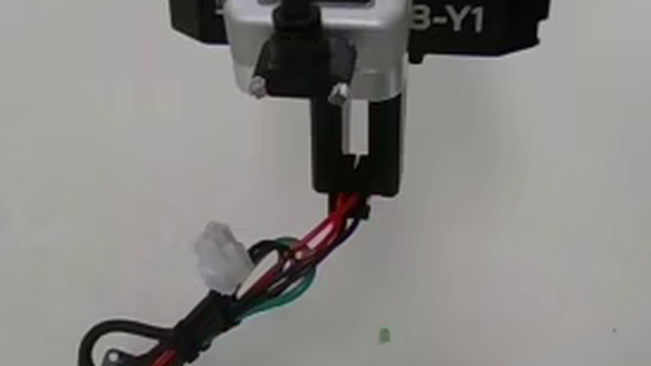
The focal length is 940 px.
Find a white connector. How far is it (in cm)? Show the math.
Location: (222, 262)
Edges: (199, 239), (241, 281)
Size in the image = √((241 - 199)² + (281 - 239)²) = 59 px
Real size ≈ 1.9 cm
Depth = focal length × real size / size in the image = 940 × 1.9 / 59 = 30.3 cm
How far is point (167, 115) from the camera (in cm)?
50.8
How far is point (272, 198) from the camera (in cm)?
47.9
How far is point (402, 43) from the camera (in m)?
0.221
